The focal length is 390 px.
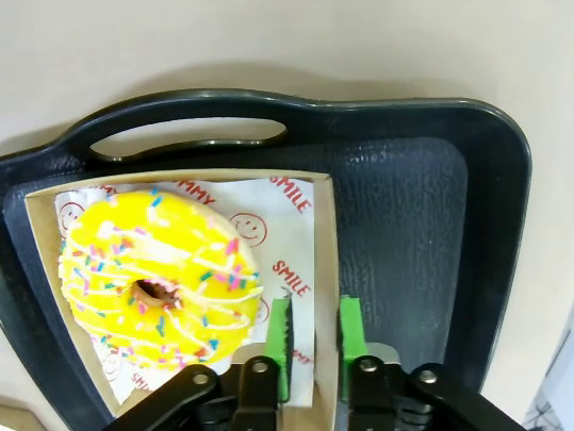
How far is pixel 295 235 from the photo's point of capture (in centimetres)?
16.0

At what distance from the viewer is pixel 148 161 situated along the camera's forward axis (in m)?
0.165

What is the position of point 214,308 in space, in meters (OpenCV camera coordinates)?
(-0.029, 0.037, 0.148)

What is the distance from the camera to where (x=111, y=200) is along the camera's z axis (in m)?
0.137

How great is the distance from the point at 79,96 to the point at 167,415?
146mm

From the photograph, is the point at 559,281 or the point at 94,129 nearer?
the point at 94,129

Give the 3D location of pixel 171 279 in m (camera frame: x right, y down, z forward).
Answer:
(-0.044, 0.024, 0.142)

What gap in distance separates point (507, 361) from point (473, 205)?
0.462 ft

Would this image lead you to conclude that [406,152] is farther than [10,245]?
No

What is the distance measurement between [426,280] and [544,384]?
2.019 m

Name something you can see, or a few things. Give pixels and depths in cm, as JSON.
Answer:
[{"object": "yellow donut", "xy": [161, 277], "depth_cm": 14.2}, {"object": "black tray", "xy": [414, 221], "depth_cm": 17.9}]

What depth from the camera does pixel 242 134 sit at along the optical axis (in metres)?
0.160

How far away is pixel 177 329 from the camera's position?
15.5 cm

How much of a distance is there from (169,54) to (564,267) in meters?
0.251

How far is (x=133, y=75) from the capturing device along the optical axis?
0.155 metres

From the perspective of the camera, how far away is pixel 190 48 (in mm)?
151

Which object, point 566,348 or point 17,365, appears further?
point 566,348

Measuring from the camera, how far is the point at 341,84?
0.157m
